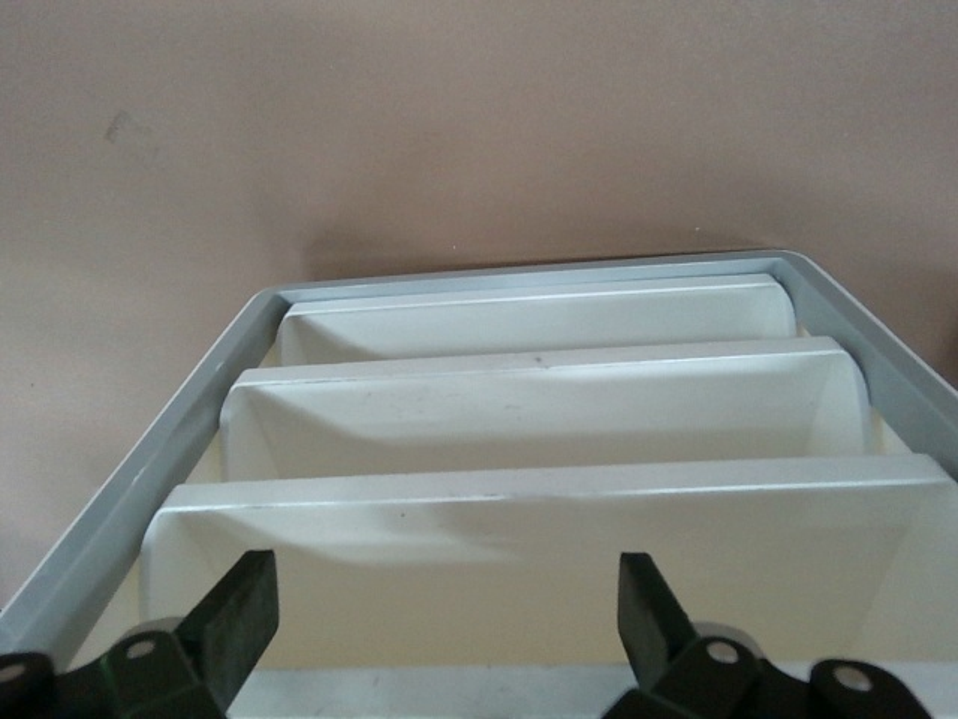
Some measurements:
sideways move needed to align with the metal bolt near [849, 677] in m? Reply in plain English.
Answer:
Something like 0.070 m to the right.
The metal bolt near [849, 677] — depth in m? Reply in plain English.
Answer:
The camera is 0.094 m from the metal bolt near [849, 677].
